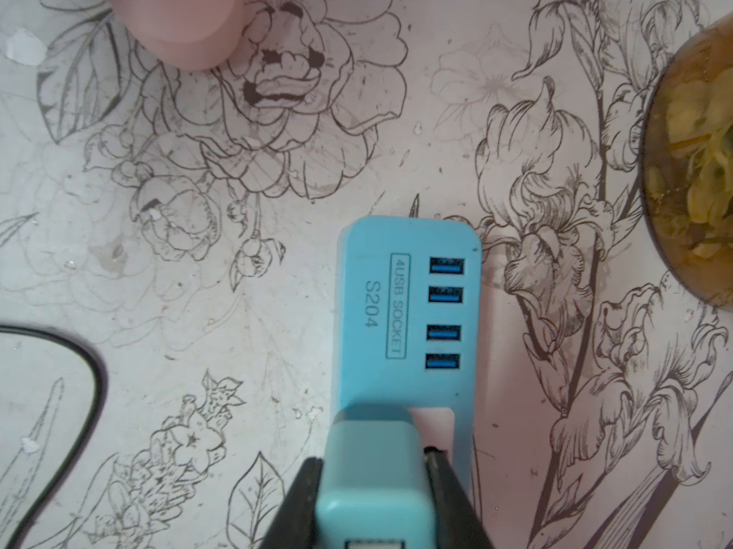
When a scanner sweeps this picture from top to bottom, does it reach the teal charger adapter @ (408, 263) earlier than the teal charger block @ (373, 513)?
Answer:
Yes.
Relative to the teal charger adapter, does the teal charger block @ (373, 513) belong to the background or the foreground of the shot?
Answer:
The foreground.
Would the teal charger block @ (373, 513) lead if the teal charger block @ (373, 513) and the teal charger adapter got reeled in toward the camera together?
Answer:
Yes.
